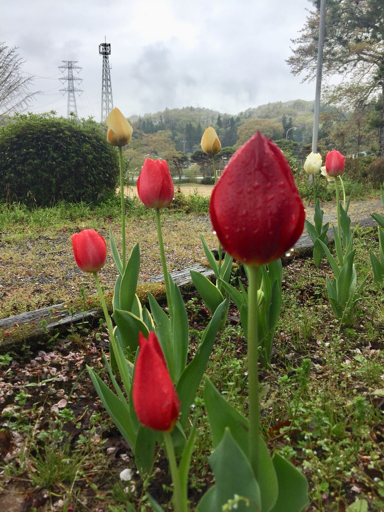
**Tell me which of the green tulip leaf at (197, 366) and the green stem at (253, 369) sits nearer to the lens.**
the green stem

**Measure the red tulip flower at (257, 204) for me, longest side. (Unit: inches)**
about 2.7 in

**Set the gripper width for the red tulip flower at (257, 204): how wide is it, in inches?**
about 1.9 in

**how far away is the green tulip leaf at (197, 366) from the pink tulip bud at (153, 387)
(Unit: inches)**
about 5.9 in

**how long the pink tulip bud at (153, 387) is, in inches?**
about 2.1 in

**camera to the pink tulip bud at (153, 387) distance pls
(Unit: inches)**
about 10.1 in

